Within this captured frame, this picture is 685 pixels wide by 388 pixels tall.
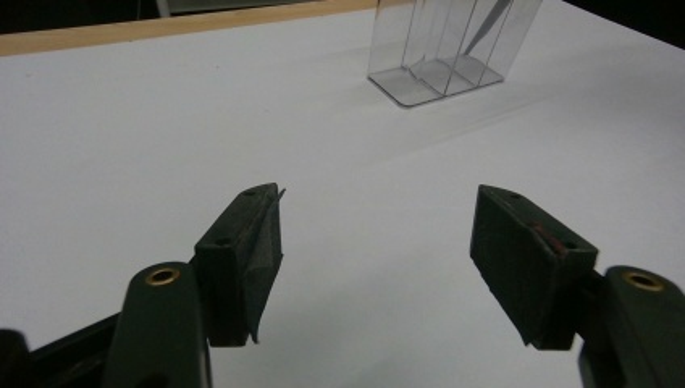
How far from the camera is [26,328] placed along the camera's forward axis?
5.70 inches

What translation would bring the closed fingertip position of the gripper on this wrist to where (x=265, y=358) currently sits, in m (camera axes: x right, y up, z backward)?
(-0.042, -0.061, -0.033)

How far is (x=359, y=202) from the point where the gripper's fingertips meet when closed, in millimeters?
99

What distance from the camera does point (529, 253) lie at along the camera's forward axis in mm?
77

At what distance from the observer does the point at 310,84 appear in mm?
300

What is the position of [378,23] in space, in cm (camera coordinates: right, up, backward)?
(2.8, 13.4, -27.4)

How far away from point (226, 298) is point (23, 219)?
17.8 centimetres

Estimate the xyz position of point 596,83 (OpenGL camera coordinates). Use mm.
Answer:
(261, 114, -358)

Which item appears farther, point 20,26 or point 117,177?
point 20,26

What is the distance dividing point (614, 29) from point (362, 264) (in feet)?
1.715

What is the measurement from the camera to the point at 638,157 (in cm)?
27.5

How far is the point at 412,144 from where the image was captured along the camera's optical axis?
0.841ft

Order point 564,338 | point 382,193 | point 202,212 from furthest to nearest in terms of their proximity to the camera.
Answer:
1. point 382,193
2. point 202,212
3. point 564,338

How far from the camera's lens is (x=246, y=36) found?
354 millimetres

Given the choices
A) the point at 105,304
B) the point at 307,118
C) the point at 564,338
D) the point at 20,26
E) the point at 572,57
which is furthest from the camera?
the point at 20,26

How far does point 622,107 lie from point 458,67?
17.7 centimetres

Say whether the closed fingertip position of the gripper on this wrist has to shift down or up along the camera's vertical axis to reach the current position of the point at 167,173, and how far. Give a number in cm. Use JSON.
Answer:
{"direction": "up", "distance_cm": 2.0}

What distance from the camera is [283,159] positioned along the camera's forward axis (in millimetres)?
232

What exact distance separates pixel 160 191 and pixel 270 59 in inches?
7.01

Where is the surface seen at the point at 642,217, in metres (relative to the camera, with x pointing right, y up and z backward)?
(0.197, -0.015, -0.229)

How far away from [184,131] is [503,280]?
224mm

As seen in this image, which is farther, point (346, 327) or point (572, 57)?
point (572, 57)

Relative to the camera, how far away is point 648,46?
1.445 feet

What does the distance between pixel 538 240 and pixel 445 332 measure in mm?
104

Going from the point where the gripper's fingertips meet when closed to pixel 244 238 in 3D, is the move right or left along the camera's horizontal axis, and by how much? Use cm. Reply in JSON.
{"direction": "left", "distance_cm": 3.0}

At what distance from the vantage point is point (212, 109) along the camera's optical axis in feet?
0.859

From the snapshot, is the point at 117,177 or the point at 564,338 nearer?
the point at 564,338
